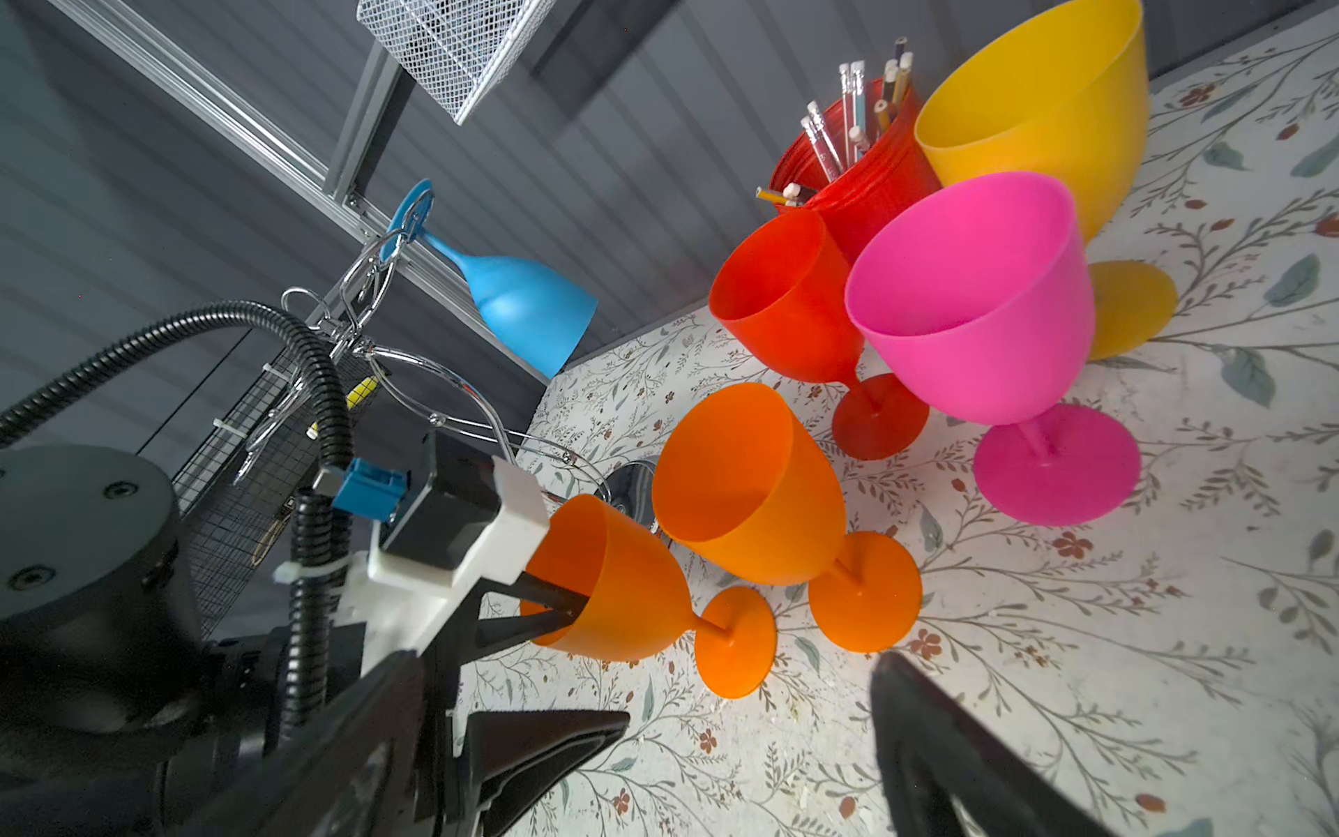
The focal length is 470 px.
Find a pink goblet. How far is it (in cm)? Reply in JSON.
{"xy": [969, 289], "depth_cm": 23.6}
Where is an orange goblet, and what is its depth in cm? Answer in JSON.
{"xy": [750, 463], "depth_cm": 27.8}
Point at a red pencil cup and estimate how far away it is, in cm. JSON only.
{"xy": [890, 178], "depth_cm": 30.6}
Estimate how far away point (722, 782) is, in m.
0.313
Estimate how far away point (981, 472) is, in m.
0.297
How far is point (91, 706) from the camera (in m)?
0.119
